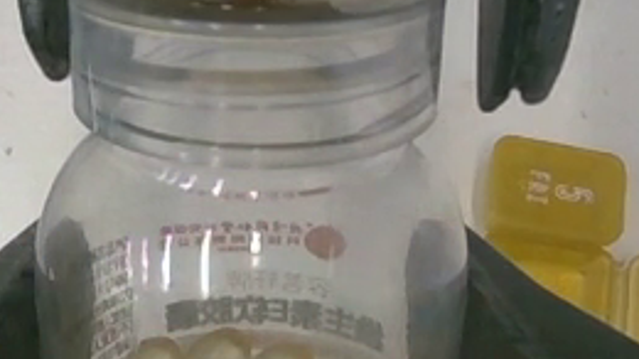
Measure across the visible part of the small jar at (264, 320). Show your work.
Physical span: about 4.7 cm
Edges: (40, 320), (460, 320)
Apparent span = 460 - 40 = 420 px
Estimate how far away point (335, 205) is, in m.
0.09
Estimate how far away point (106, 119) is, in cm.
9.3
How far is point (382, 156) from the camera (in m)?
0.10
